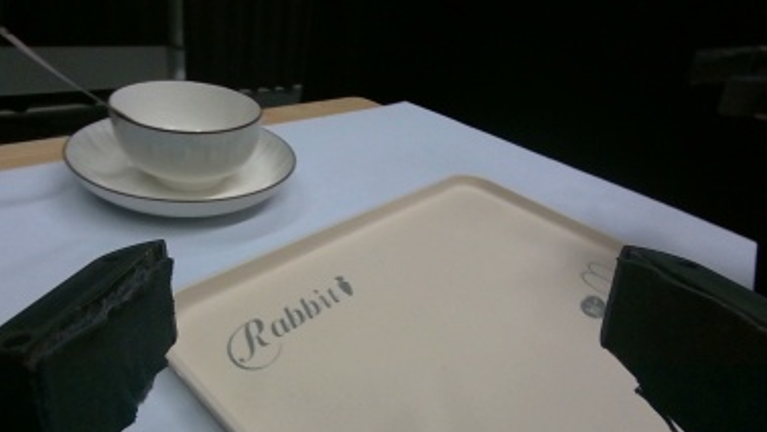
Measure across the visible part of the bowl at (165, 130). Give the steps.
Actual span ≈ 10.1 cm
Edges: (114, 135), (258, 135)
Span in pixels = 258 − 114 = 144 px
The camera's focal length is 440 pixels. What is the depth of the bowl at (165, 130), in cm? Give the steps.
Depth = focal length × actual span ÷ span in pixels = 440 × 10.1 ÷ 144 = 30.9 cm
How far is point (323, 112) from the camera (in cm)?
67.1
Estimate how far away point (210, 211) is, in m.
0.315
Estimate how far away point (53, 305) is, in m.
0.065
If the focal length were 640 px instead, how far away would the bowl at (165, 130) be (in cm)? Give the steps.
Depth = focal length × actual span ÷ span in pixels = 640 × 10.1 ÷ 144 = 44.9 cm
